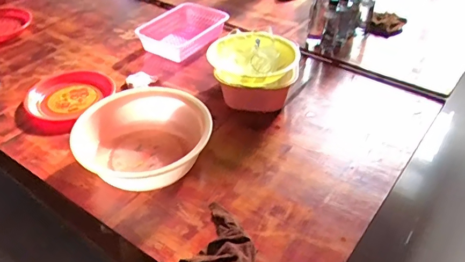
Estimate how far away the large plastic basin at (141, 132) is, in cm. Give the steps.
Endpoints: (69, 135), (211, 135)
Real size ≈ 35.0 cm
Size in pixels = 211 − 69 = 142 px
Focal length ≈ 430 px
Distance = focal length × real size / size in pixels = 430 × 35.0 / 142 = 106.0 cm
